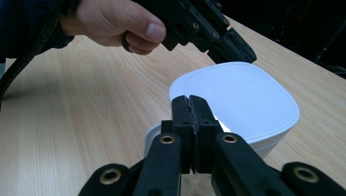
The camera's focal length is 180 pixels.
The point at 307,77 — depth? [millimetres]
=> About 376 millimetres.
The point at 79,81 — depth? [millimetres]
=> About 305 millimetres.
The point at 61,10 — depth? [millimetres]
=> About 190 millimetres.
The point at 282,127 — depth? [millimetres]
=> About 95 millimetres.
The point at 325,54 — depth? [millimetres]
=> About 1596 millimetres.
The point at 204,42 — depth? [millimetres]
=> About 172 millimetres.
